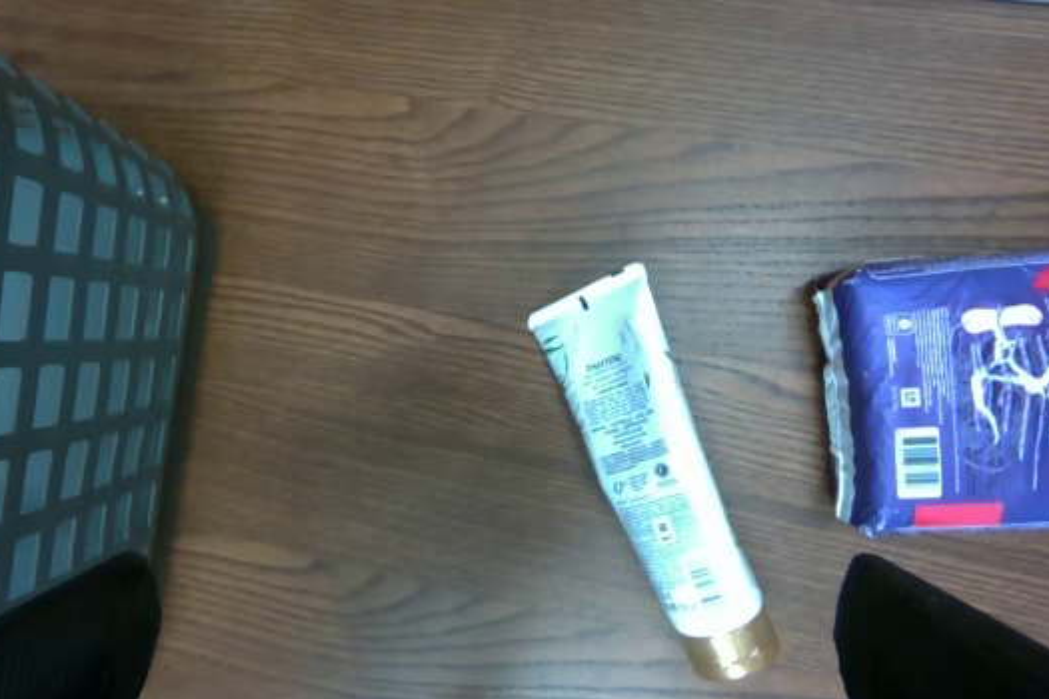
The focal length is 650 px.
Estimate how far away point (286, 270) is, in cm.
40.0
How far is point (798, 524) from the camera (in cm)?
36.0
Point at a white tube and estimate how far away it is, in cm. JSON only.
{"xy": [596, 330], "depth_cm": 34.7}
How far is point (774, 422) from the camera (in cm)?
36.1
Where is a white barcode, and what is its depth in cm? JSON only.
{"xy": [916, 438], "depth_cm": 29.8}
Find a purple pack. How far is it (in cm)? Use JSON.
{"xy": [974, 342], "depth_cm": 29.0}
